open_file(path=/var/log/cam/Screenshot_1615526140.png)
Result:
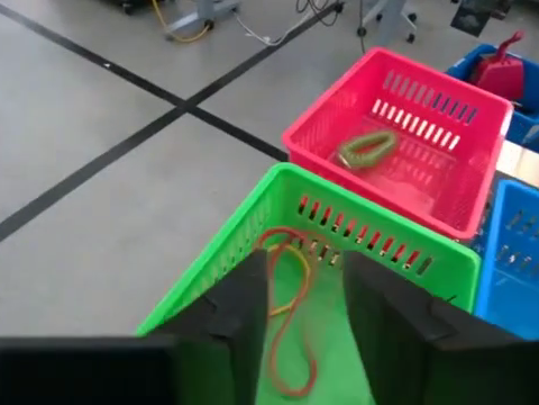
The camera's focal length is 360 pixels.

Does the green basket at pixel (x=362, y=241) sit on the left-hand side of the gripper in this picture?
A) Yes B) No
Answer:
B)
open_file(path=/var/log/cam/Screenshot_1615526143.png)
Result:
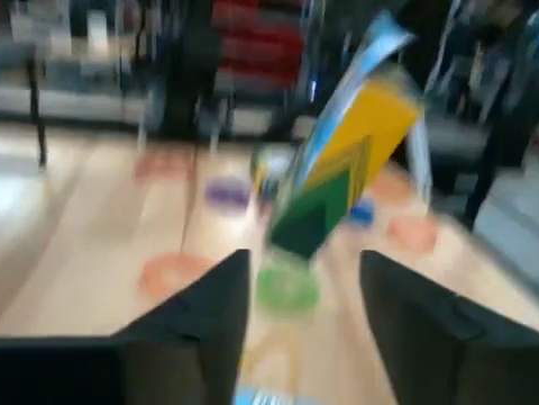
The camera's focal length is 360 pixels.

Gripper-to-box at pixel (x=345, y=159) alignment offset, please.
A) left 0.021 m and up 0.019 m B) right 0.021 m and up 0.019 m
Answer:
B)
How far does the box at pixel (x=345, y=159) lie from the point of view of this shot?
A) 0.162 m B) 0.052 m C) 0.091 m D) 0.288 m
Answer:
A)
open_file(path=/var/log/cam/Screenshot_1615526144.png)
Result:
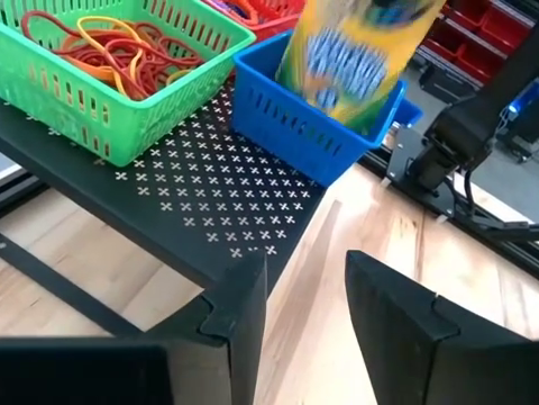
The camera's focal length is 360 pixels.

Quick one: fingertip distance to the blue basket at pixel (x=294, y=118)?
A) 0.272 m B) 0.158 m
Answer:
B)
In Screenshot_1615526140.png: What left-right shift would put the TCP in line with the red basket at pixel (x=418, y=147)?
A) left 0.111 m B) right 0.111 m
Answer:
B)
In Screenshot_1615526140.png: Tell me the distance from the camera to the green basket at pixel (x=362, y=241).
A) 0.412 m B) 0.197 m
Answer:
B)
